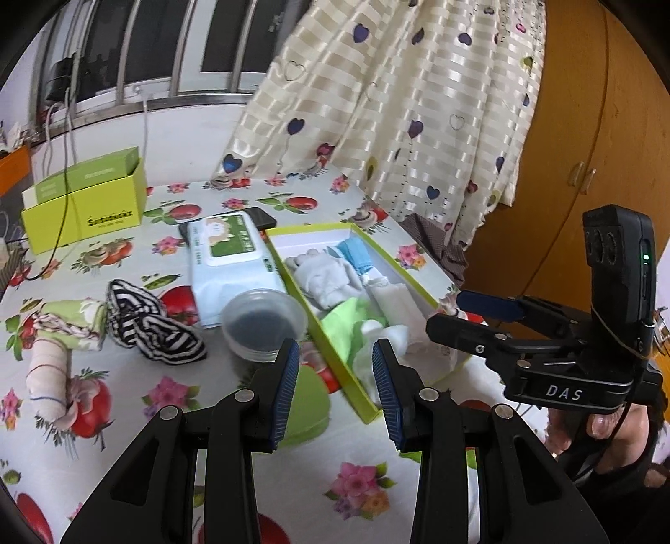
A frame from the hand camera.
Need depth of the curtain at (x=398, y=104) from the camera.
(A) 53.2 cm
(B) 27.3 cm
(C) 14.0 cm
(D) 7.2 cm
A

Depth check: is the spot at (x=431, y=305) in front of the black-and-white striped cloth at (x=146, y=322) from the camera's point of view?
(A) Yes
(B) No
B

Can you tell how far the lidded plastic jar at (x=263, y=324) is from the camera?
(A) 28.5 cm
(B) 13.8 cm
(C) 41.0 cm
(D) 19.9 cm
D

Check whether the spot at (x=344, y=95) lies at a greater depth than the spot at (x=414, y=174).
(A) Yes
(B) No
B

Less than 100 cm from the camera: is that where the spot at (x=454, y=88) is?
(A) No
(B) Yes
B

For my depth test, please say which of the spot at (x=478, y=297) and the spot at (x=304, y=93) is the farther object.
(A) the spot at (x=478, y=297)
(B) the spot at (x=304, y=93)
B

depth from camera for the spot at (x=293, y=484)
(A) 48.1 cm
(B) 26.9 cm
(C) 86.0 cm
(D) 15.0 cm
D

